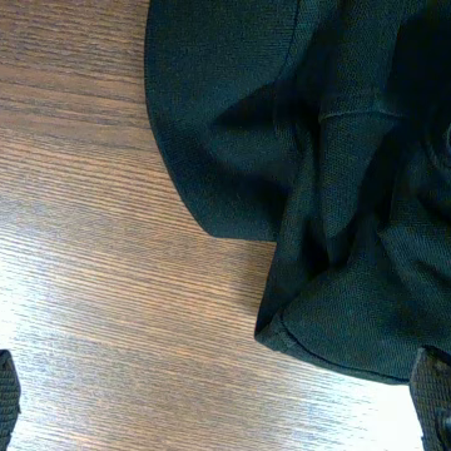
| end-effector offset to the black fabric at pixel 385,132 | right by 63 mm, up by 37 mm and forward by 81 mm |
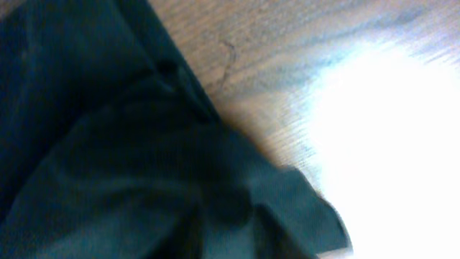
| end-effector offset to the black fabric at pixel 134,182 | left by 41 mm, up by 7 mm and forward by 11 mm |
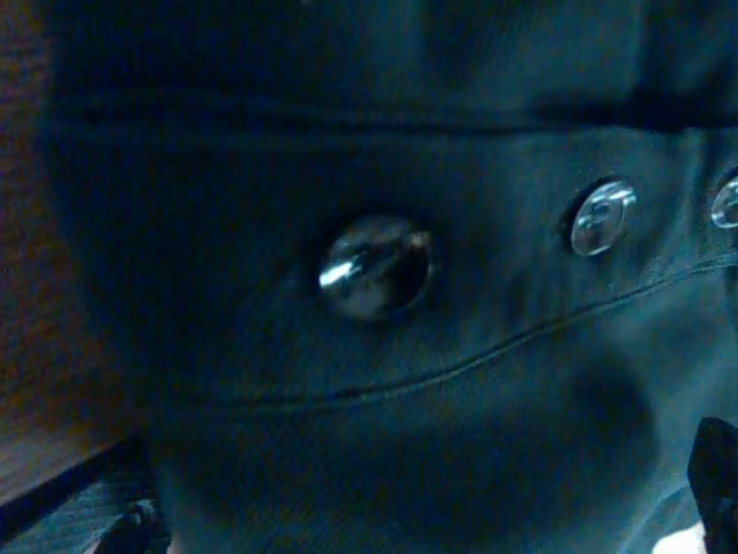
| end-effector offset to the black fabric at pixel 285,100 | left by 14 mm, up by 64 mm and back by 17 mm |
